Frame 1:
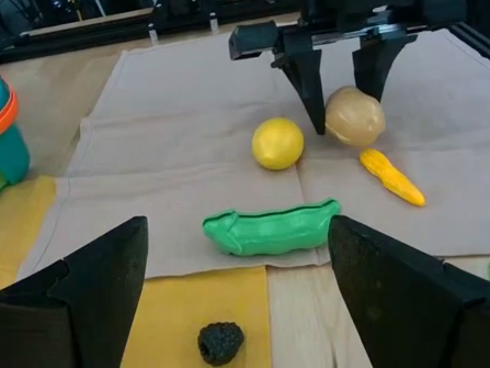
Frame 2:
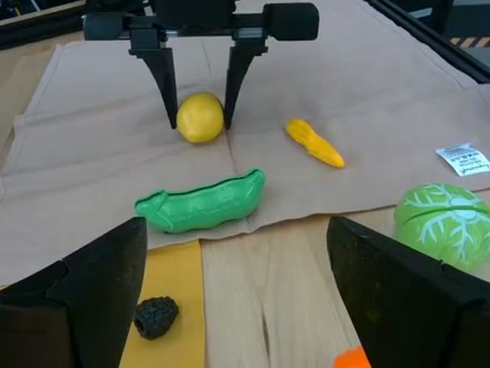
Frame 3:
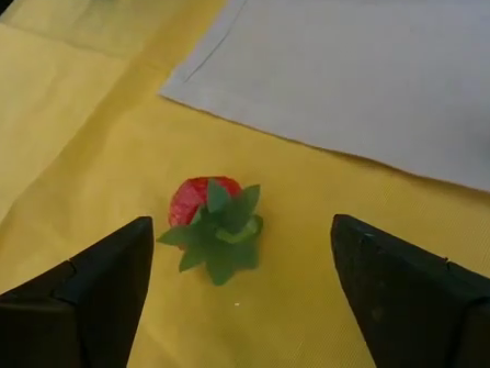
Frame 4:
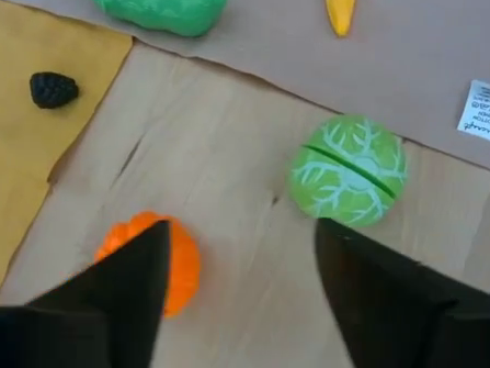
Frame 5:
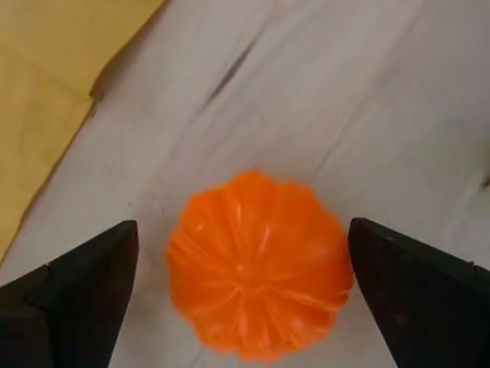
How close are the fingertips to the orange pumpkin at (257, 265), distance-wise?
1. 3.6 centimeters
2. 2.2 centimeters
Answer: 2
